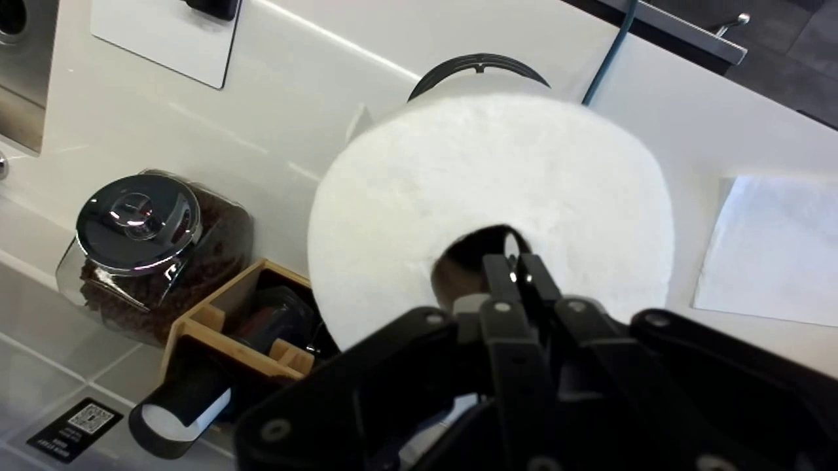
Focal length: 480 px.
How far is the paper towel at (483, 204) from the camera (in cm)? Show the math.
Physical span ≈ 13.2 cm
Opposite edges: (309, 221), (665, 187)
Apparent span = √((665 - 309)² + (221 - 187)²) = 358 px
Depth = focal length × physical span / apparent span = 480 × 13.2 / 358 = 17.7 cm
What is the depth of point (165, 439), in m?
0.487
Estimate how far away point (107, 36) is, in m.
0.662
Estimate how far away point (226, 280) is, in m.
0.663
